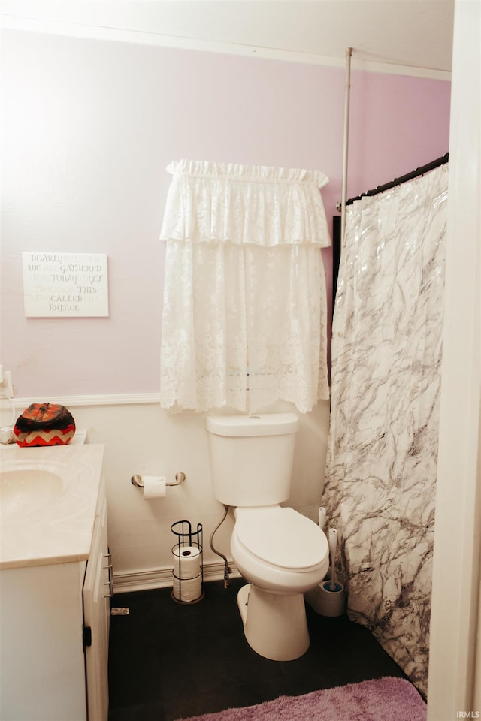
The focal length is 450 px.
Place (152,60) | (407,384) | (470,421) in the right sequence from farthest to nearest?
(152,60), (407,384), (470,421)

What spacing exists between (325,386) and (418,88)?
158 cm

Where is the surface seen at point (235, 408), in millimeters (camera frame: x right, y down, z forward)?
(-24, 236, 2170)

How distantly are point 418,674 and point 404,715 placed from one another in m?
0.16

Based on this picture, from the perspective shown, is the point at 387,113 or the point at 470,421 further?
the point at 387,113

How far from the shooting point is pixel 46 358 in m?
1.95

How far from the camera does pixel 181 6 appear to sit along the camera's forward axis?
1.80 m

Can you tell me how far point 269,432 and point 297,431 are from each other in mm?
218

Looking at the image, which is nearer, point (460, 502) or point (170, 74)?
point (460, 502)

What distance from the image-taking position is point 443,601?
1.94ft

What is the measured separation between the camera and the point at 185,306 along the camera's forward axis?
79.0 inches

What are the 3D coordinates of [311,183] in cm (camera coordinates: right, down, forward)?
(34, -84, 212)

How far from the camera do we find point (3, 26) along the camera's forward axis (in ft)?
5.97

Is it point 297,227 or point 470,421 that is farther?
point 297,227

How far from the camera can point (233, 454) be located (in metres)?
2.03

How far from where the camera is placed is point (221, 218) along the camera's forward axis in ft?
6.59

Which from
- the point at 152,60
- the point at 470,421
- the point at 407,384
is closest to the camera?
the point at 470,421

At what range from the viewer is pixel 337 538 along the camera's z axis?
2.05m

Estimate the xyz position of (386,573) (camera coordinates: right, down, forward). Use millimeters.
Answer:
(578, 843, 1762)

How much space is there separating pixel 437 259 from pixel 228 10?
4.40ft

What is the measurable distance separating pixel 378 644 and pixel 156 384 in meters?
1.43

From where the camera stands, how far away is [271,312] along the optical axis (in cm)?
214

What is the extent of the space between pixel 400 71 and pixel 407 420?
1772mm
